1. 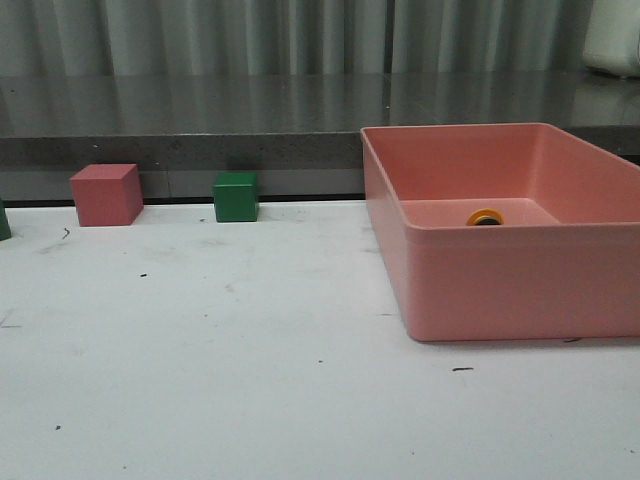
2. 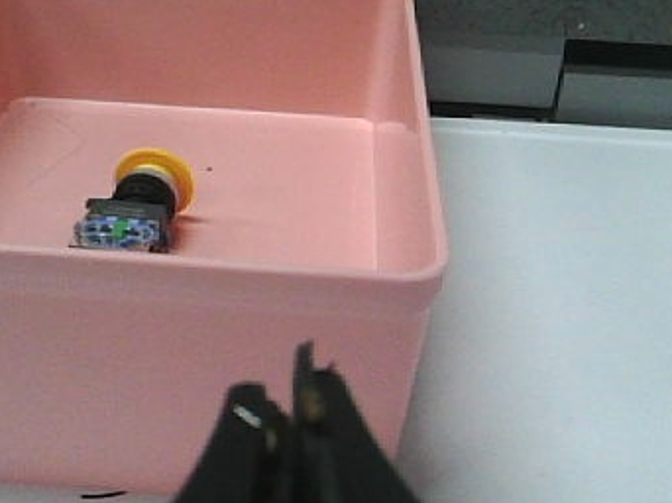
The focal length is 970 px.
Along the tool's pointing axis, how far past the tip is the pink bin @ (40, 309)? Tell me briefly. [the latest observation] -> Roughly 6 inches.
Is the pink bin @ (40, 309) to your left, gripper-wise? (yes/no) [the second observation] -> yes
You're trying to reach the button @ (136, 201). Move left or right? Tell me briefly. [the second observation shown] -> Left!
